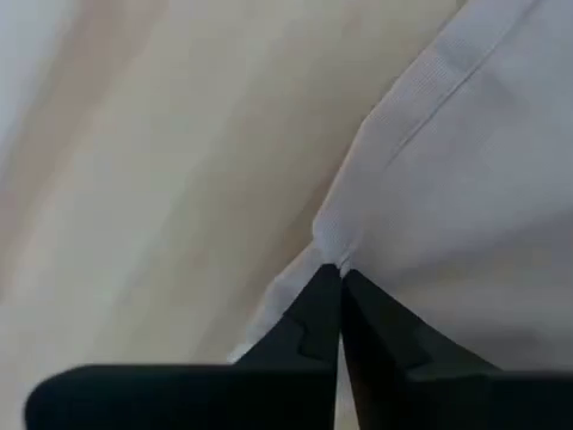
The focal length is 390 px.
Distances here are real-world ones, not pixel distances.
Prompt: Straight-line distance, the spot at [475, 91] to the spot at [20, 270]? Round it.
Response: around 16 cm

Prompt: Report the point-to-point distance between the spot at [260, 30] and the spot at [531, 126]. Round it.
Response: around 8 cm

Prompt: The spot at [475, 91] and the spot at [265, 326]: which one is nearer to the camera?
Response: the spot at [475, 91]

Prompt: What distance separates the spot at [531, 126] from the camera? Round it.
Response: around 10 cm

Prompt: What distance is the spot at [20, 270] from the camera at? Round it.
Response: around 14 cm

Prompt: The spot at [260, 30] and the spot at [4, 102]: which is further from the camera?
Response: the spot at [4, 102]

